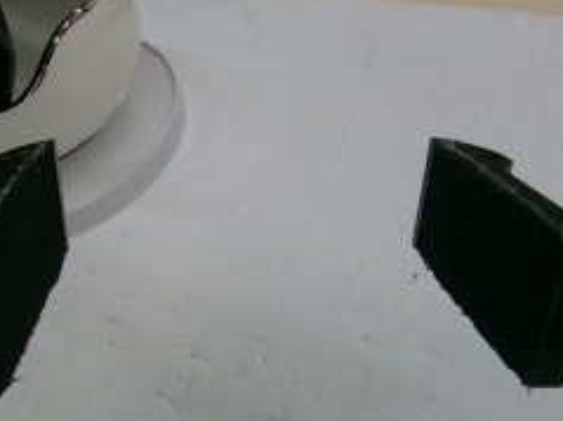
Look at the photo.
Operator: Are the camera and the point at (83, 386) less than 30 cm apart?
Robot: yes
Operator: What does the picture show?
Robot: Two black gripper fingers are held above a white surface, with a rounded cream-white object on a pale round base at the upper left.
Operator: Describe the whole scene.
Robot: A white, slightly dented surface with faint lines fills most of the view, and two dark gripper fingers reach in from the left and right. At the upper left, a glossy cream-white object with a wavy dark, shiny edge sits on a pale round base. The space between the fingers is empty.
Operator: Calculate the distance from the point at (453, 62) to the bowl seen at (78, 48).
Robot: 20.8 cm
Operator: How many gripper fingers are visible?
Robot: Two gripper fingers are visible.
Operator: checking depth order, the point at (448, 290) or the bowl seen at (78, 48) nearer the camera?
Robot: the point at (448, 290)
